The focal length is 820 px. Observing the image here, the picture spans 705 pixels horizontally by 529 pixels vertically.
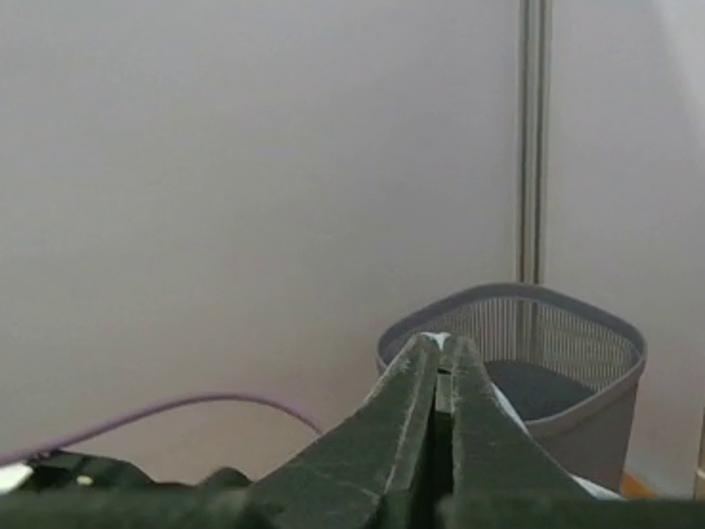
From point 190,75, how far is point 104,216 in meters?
0.167

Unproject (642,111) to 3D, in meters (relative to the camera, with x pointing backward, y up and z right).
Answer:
(-0.916, 0.178, 0.339)

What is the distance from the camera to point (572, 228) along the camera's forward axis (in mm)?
1081

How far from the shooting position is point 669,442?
102.0 cm

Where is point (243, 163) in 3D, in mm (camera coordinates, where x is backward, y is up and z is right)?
(-921, 111, -114)

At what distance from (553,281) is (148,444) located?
0.569 meters

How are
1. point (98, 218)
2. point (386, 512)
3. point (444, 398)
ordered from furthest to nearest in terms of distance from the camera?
point (98, 218)
point (444, 398)
point (386, 512)

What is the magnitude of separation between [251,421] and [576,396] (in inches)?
15.71

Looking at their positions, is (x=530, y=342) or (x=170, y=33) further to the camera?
(x=530, y=342)

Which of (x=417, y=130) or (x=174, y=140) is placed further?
(x=417, y=130)

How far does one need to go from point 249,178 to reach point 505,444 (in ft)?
2.804

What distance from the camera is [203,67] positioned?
2.831 feet

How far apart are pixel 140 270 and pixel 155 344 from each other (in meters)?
0.093

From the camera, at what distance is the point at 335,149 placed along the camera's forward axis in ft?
3.172

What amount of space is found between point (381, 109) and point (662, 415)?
52.9 centimetres

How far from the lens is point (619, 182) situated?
0.977 metres

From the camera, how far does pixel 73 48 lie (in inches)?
31.56

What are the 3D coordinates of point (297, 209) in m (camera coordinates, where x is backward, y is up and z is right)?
(-0.972, 0.065, -0.060)

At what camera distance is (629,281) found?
1009 mm

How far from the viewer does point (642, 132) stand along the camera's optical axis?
0.926m

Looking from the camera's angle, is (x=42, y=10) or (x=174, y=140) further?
(x=174, y=140)

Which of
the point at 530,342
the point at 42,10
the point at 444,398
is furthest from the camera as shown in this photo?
the point at 530,342

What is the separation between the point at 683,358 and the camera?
0.963 meters
